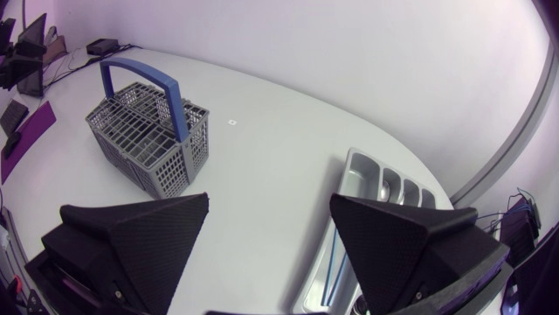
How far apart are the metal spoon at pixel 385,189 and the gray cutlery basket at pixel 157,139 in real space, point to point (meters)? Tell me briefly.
Just about 0.466 m.
